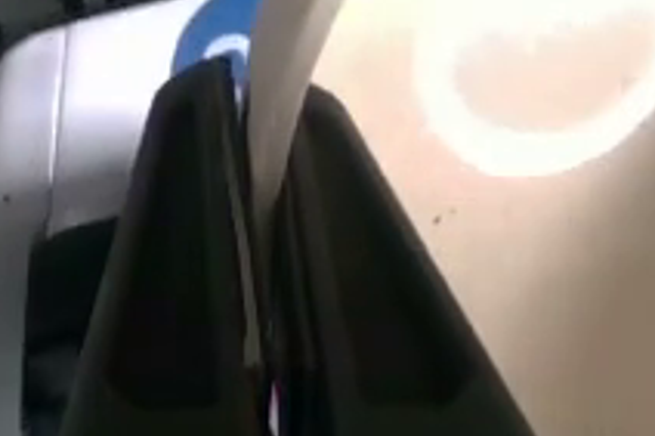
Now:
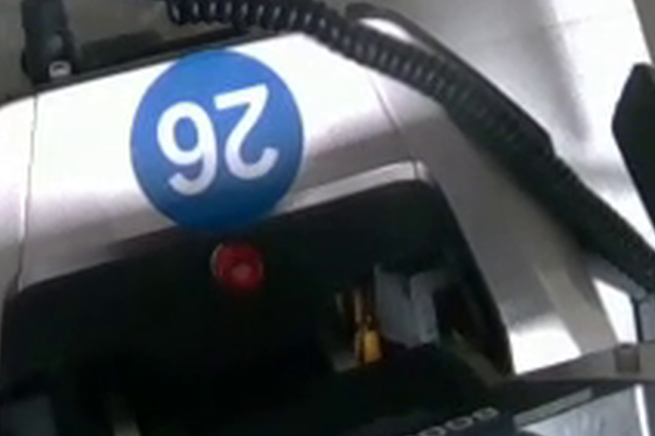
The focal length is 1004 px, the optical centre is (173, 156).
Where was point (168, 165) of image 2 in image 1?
hidden
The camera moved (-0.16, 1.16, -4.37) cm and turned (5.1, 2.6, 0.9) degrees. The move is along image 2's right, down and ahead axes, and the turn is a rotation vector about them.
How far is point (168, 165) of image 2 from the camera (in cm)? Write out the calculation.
Same point in image 1: hidden, so can't triangulate
Estimated depth ≈ 52.0 cm
